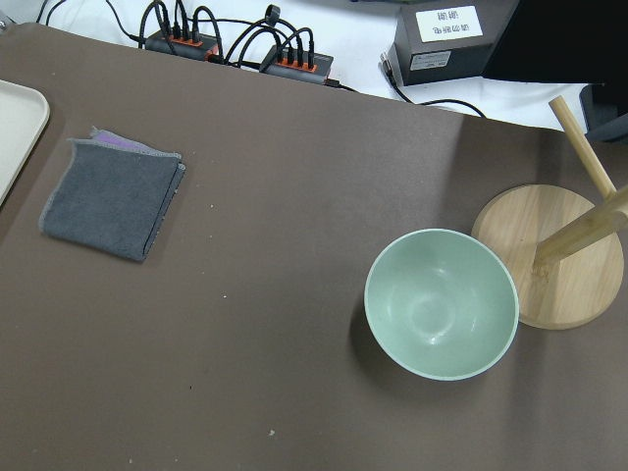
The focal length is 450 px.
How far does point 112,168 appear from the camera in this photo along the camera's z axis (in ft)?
1.652

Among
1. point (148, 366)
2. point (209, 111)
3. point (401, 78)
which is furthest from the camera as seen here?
point (401, 78)

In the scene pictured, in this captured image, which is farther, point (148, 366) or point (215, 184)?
point (215, 184)

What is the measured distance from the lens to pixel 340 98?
1.748ft

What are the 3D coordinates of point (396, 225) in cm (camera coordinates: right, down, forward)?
(8.7, -0.9, 48.2)

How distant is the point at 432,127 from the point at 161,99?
0.320 metres

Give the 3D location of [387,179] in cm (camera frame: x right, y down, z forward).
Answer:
(7.9, -6.0, 49.8)

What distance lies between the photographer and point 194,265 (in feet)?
1.562

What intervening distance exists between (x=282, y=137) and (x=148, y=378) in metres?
0.290

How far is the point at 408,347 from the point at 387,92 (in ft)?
1.256

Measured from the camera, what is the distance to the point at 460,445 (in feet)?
1.356

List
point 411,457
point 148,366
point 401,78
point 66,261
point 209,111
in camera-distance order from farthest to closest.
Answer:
point 401,78
point 209,111
point 66,261
point 148,366
point 411,457

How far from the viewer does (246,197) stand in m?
0.498

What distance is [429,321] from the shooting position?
1.442 feet

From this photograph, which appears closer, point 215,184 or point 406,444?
point 406,444

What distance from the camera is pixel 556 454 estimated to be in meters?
0.408

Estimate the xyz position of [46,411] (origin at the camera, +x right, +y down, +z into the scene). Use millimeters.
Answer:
(-259, 171, 436)

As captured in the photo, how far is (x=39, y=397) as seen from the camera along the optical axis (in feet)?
1.444

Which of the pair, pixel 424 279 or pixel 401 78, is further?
pixel 401 78

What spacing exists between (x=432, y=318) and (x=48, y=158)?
0.460m

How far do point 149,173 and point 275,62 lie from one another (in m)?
0.250

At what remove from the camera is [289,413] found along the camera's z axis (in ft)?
1.402

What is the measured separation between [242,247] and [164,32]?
1.056 feet
